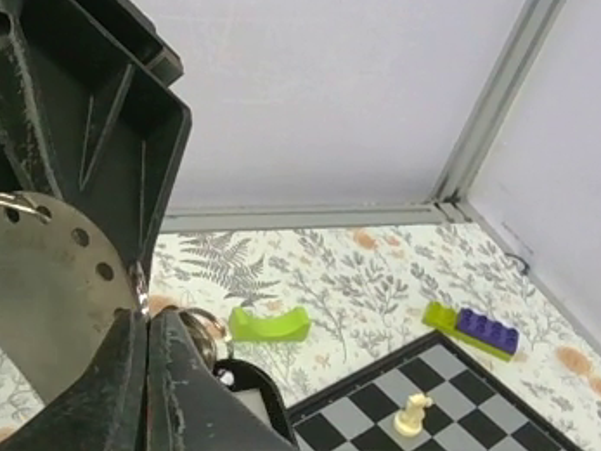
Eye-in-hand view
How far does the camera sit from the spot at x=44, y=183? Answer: The spot at x=44, y=183 sits about 167 mm away.
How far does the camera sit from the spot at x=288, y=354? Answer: The spot at x=288, y=354 sits about 738 mm away.
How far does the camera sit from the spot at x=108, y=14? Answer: The spot at x=108, y=14 sits about 212 mm away.
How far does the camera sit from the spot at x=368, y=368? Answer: The spot at x=368, y=368 sits about 728 mm away.
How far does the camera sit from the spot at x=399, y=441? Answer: The spot at x=399, y=441 sits about 668 mm away.
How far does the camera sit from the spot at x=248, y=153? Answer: The spot at x=248, y=153 sits about 937 mm away.
